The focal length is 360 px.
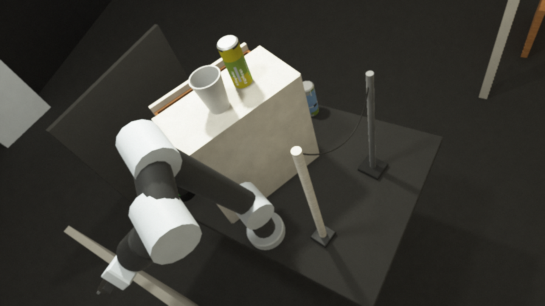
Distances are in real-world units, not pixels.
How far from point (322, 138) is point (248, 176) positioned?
1.105ft

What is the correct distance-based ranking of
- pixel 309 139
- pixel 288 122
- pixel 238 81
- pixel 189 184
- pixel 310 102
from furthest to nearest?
pixel 310 102
pixel 309 139
pixel 288 122
pixel 238 81
pixel 189 184

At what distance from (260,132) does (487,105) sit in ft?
5.060

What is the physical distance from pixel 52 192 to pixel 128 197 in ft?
3.425

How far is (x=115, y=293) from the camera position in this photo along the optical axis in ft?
5.924

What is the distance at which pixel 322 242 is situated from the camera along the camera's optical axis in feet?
3.307

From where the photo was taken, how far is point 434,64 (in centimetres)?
218.3

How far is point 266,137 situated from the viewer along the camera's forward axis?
38.60 inches

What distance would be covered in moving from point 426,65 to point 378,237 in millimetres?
1568

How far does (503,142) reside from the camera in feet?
5.832

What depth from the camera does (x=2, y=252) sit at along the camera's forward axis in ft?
7.011

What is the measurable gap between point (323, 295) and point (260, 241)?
694 mm

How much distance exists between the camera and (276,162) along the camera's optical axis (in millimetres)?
1075

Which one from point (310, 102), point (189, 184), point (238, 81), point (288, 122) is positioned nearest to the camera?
point (189, 184)

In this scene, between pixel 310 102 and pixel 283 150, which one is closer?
pixel 283 150

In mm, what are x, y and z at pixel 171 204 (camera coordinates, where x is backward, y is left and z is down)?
(-572, 161, 83)

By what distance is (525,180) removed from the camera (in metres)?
1.644

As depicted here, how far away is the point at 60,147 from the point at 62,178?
312 mm

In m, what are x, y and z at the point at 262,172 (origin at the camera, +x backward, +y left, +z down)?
(-1.063, 0.030, 0.058)

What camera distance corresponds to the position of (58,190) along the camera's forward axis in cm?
232.5

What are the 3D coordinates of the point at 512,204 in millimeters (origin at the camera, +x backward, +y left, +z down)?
(-1595, -1064, 231)

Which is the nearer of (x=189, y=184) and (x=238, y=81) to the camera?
(x=189, y=184)
